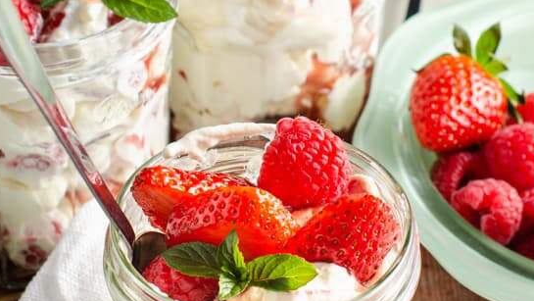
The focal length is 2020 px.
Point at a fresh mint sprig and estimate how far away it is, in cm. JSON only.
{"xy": [238, 268], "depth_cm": 50.4}
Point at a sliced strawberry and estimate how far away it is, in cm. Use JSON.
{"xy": [230, 217], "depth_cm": 51.3}
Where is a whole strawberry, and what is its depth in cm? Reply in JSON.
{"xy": [461, 94], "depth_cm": 64.9}
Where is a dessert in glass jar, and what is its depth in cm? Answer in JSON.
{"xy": [71, 42], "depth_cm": 59.5}
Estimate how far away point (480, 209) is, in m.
0.633
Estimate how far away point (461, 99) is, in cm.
64.8
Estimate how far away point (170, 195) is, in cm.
53.2
